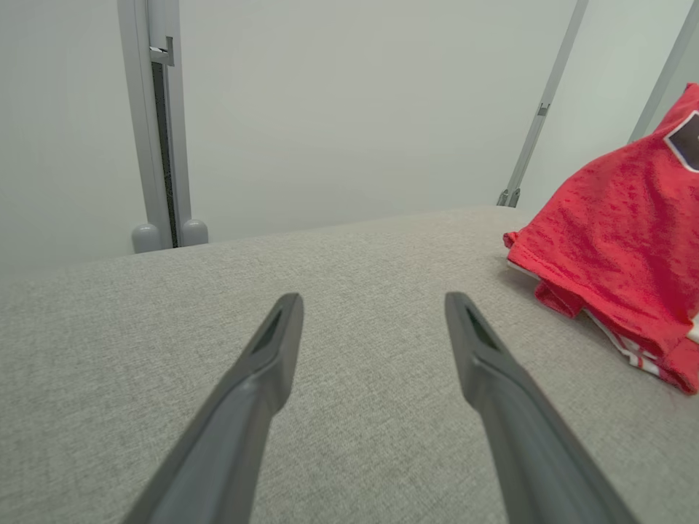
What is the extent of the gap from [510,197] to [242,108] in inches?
36.78

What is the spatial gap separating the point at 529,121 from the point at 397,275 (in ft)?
3.270

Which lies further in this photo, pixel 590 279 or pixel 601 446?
pixel 590 279

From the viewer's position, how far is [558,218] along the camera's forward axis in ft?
0.945

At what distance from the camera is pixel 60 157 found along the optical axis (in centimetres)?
51.0

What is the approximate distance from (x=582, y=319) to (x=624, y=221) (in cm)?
8.4

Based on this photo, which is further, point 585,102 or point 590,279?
point 585,102

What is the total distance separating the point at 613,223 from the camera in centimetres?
26.1

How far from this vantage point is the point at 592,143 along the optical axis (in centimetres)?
106.9

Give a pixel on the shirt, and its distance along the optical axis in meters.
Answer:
(644, 248), 0.246 meters

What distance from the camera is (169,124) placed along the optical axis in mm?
558

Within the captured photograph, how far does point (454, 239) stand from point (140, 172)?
0.482 metres

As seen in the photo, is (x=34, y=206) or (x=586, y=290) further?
(x=34, y=206)

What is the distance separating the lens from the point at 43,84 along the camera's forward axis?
0.463 meters

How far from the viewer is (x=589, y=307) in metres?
0.253

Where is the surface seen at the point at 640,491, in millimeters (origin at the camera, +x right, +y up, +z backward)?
(142, -113, -152)

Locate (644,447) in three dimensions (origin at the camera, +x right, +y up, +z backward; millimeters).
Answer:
(163, -103, -174)

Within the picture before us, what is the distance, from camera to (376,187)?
0.837 m
